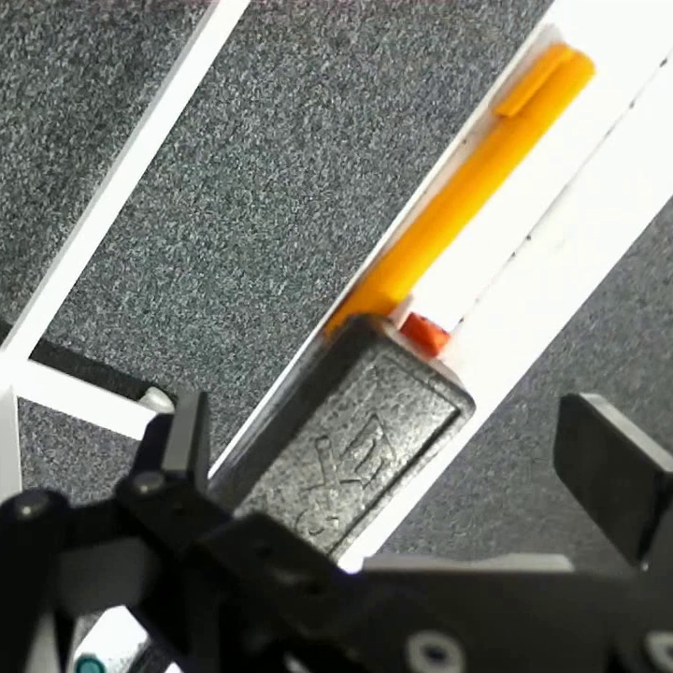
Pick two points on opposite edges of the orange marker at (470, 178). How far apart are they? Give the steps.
True span ~ 12.2 cm
Edge pixels: (355, 313), (580, 51)
Apparent span = sqrt((580 - 355)**2 + (313 - 51)**2) = 345 px
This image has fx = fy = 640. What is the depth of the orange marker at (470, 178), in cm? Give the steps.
Distance = focal length * true span / apparent span = 640 * 12.2 / 345 = 22.6 cm
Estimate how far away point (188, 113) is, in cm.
96.5
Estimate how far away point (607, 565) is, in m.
2.072
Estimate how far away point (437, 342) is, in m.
0.248
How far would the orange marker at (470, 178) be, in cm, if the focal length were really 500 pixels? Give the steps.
Distance = focal length * true span / apparent span = 500 * 12.2 / 345 = 17.7 cm
